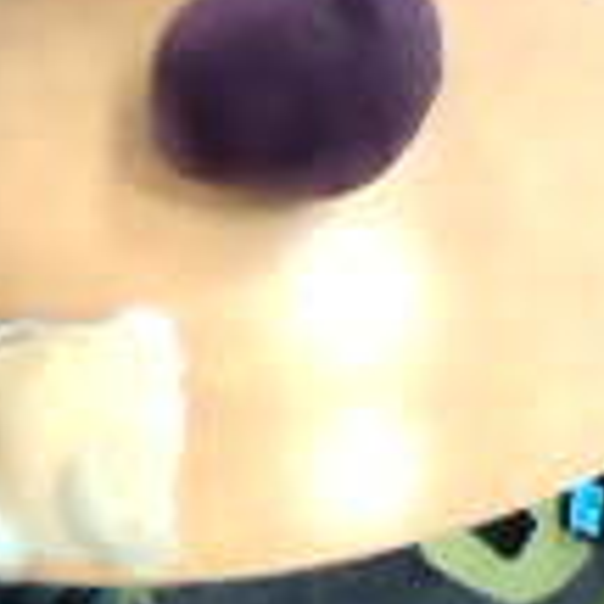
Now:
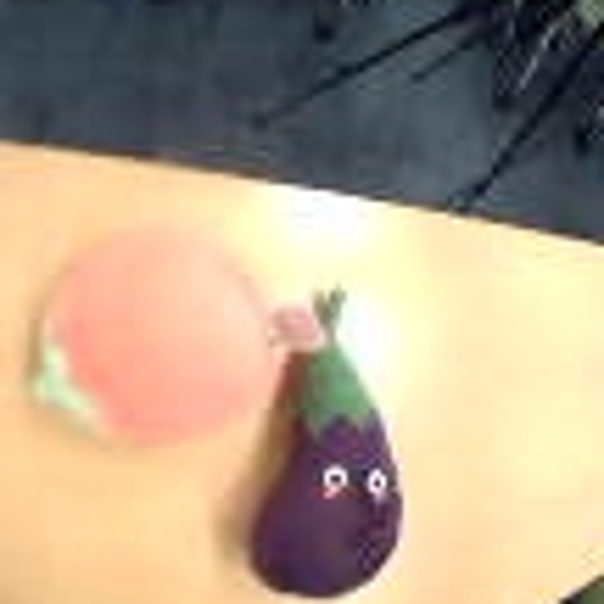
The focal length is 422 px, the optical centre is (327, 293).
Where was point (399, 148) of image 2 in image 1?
hidden
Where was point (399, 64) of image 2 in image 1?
out of view
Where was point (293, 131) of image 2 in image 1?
out of view
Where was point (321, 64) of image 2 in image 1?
out of view
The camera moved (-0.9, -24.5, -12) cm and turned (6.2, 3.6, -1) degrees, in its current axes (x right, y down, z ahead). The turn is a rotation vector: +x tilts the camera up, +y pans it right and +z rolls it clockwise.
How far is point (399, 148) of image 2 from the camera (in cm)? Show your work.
In image 1: hidden, so can't triangulate
Depth ~ 130.5 cm
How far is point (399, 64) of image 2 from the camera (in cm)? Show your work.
In image 1: out of view, so can't triangulate
Depth ~ 136.5 cm
